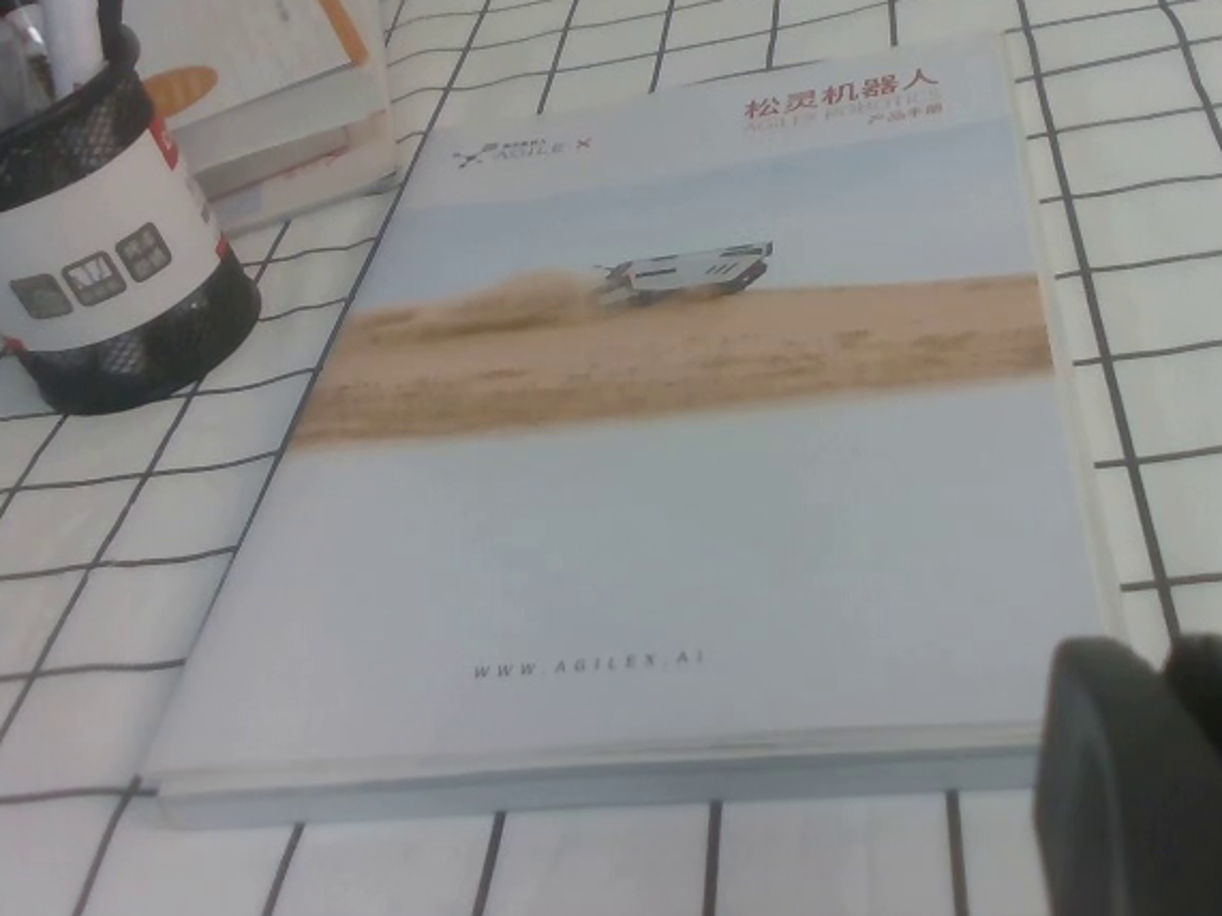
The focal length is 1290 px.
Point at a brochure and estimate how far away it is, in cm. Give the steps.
Location: (688, 450)
Edge pixels: (293, 445), (1065, 408)
Size in pixels = √((1065 − 293)² + (445 − 408)²) = 773 px
Physical size ≈ 22.0 cm
Depth = focal length × physical size ÷ size in pixels = 1290 × 22.0 ÷ 773 = 36.7 cm
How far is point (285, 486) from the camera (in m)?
0.376
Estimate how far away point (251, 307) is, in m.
0.459
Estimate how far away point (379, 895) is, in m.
0.276
